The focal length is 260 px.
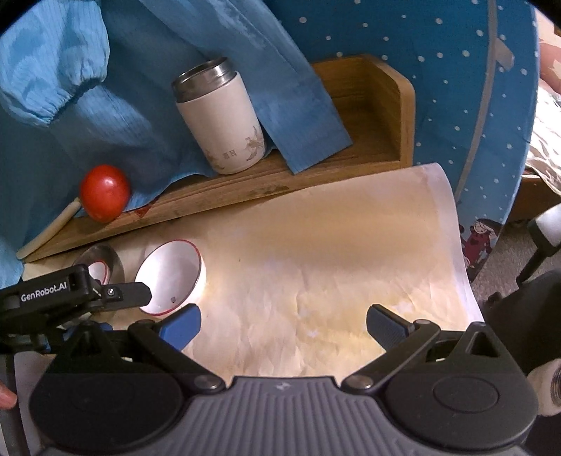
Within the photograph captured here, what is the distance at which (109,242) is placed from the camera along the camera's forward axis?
1.089 ft

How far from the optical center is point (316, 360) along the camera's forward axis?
0.599 ft

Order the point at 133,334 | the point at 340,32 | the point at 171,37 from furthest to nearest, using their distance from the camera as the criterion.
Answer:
the point at 340,32 → the point at 171,37 → the point at 133,334

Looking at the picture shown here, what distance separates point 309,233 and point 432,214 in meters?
0.110

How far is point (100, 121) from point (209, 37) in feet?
0.493

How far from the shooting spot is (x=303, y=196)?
0.228 m

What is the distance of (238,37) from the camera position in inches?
6.96

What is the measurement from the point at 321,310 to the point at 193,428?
17.9cm

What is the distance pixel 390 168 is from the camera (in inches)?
8.31

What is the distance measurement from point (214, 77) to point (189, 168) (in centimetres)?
10.8

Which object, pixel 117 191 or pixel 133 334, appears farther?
pixel 117 191

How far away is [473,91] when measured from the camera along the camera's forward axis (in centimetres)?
19.5

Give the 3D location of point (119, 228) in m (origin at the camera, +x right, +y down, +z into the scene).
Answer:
(-0.201, -0.014, 0.268)

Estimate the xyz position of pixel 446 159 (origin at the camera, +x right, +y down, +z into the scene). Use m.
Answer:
(0.220, -0.109, 0.286)

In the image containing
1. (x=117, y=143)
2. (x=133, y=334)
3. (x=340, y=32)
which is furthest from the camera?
(x=117, y=143)

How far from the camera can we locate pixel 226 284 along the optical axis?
0.826ft

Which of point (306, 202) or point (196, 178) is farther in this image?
point (196, 178)

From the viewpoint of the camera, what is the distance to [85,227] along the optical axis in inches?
11.58

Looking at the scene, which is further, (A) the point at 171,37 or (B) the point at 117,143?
(B) the point at 117,143

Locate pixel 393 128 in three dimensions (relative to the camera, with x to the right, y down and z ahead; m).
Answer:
(0.099, -0.100, 0.201)

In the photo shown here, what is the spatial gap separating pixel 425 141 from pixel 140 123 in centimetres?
35.2

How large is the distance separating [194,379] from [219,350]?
16.8 cm

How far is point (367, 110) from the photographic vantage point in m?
0.251
